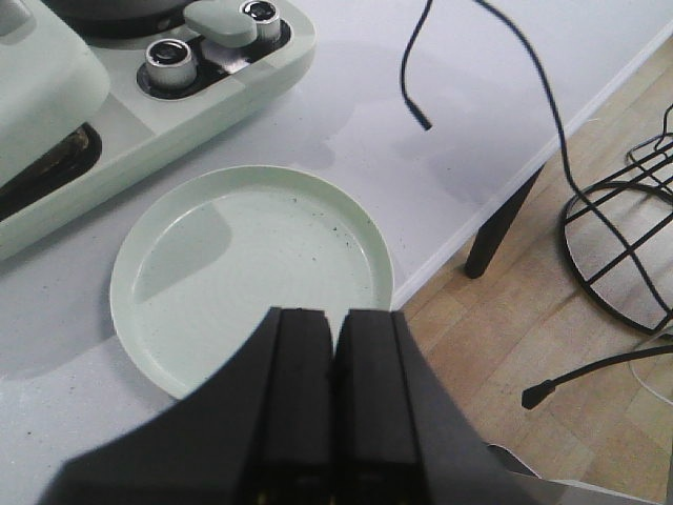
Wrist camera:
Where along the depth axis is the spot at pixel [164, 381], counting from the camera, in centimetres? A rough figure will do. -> roughly 31 centimetres
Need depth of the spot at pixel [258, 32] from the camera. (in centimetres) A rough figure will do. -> roughly 40 centimetres
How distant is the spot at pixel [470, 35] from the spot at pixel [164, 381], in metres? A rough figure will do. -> roughly 0.45 metres
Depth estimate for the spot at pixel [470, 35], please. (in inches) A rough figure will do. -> roughly 21 inches
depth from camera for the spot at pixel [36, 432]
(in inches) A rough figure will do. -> roughly 12 inches
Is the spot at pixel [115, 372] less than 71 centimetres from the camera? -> yes
